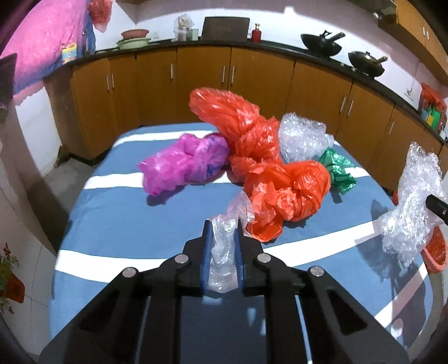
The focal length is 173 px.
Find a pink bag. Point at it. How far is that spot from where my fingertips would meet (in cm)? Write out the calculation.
Where the fingertips would meet: pixel (223, 227), depth ≈ 13.1 cm
Pink bag: pixel (187, 162), depth ≈ 20.7 cm
Ahead = object depth - fingertip depth = 20.7 - 13.1 = 7.6 cm
Right of the fingertips ≈ -4.4 cm
Down from the fingertips ≈ -5.8 cm
Total distance = √(ahead² + right² + down²) = √(7.6² + (-4.4)² + (-5.8)²) = 10.5 cm
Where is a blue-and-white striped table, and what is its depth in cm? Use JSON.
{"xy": [126, 218], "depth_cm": 17.6}
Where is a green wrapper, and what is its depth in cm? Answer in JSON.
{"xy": [335, 168], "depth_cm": 23.5}
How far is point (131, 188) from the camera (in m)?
0.212
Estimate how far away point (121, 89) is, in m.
0.976
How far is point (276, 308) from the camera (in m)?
0.047
